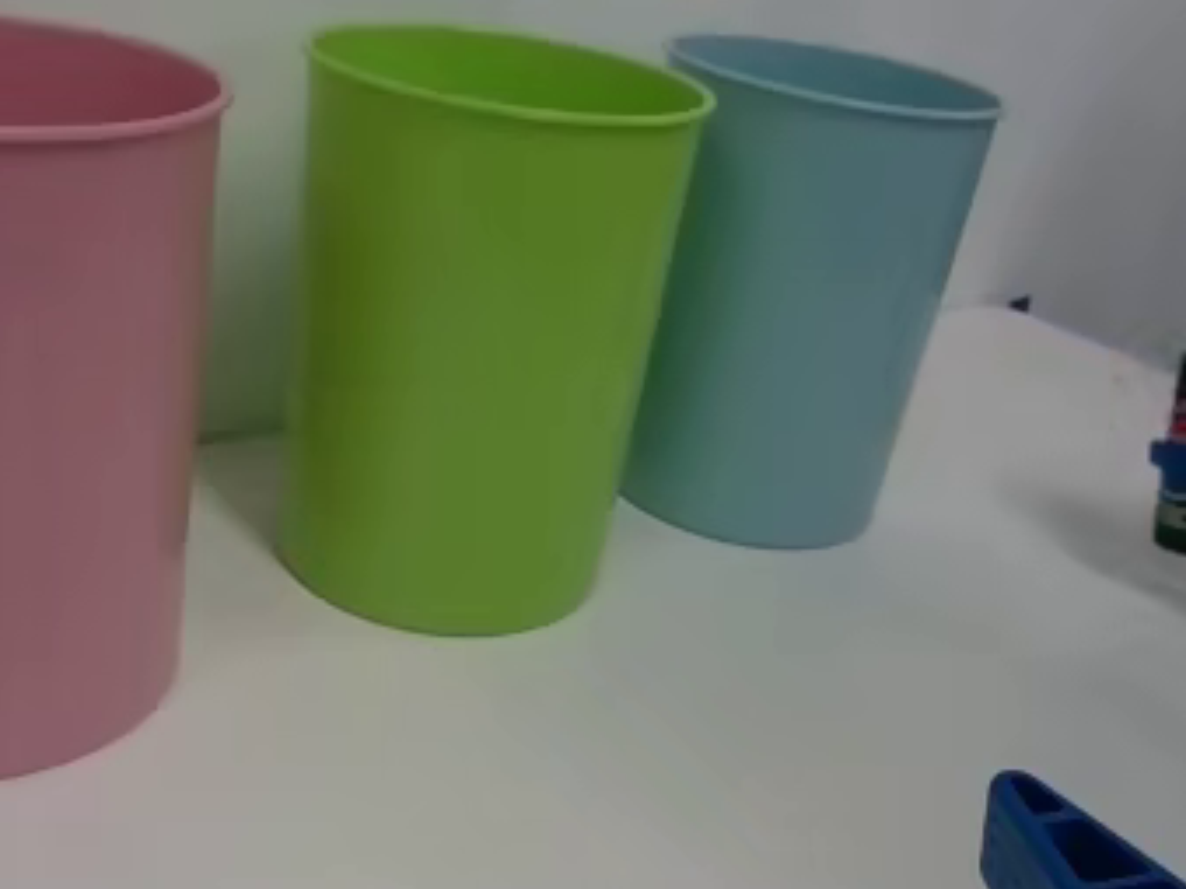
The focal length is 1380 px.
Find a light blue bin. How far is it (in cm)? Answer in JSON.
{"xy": [816, 239], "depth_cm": 58.3}
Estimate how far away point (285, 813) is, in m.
0.444
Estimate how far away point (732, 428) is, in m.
0.629
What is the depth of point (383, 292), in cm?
49.6
